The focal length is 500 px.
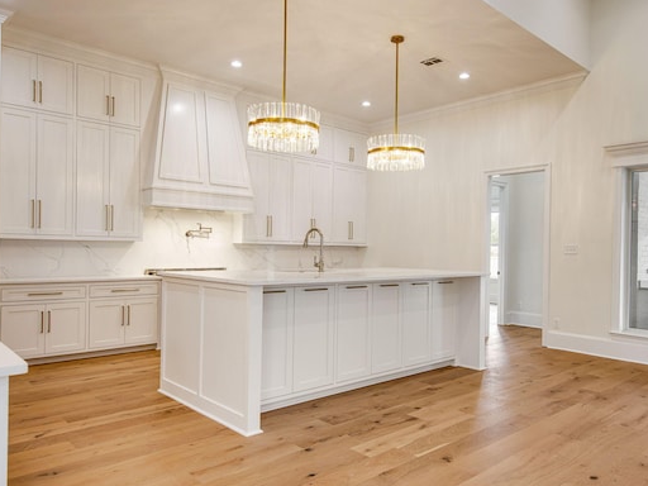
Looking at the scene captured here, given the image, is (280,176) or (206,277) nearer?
(206,277)

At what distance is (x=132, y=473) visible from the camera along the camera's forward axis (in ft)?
8.34

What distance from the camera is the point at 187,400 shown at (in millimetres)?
3649

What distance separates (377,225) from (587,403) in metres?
4.61

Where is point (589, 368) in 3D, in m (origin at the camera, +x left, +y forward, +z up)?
(-2.60, 4.80, -1.24)

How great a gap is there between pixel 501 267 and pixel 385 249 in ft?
5.98

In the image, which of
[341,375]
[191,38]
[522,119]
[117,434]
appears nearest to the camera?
[117,434]

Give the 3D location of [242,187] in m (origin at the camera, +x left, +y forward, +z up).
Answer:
(1.00, 6.30, 0.68)

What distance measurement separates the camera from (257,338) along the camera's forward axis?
3.10 meters

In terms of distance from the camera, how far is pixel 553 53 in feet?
16.6

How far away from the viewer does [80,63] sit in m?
5.32

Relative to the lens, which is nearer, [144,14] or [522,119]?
[144,14]

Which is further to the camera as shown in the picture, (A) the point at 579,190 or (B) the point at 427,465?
(A) the point at 579,190

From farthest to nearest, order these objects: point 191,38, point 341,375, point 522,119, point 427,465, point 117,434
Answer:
point 522,119
point 191,38
point 341,375
point 117,434
point 427,465

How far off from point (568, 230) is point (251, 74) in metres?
4.11

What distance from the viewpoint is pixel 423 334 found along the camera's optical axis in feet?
14.9

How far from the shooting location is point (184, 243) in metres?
6.33

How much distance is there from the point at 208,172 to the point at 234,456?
3905mm

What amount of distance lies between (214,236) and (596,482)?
5184mm

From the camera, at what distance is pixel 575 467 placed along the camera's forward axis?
260 centimetres

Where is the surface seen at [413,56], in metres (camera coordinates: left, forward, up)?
(-0.93, 5.24, 1.95)

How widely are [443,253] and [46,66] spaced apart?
5.13 meters

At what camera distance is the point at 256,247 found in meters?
7.05
